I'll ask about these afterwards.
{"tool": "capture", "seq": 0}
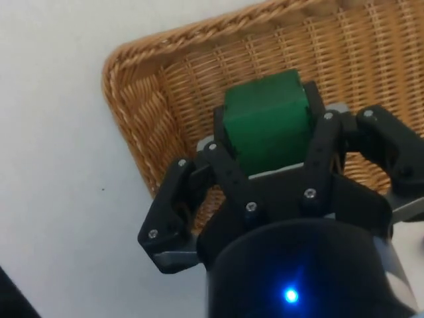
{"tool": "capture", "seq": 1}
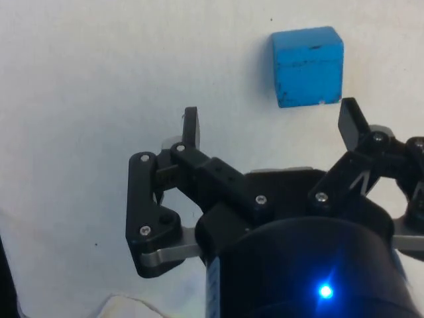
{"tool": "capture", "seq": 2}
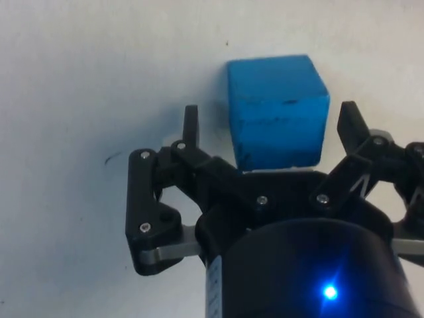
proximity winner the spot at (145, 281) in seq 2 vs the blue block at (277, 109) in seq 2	the blue block at (277, 109) in seq 2
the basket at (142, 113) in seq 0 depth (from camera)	33.7 cm
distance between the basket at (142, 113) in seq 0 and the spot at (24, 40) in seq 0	13.1 cm
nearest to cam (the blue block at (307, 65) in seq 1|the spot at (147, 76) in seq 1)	the blue block at (307, 65) in seq 1
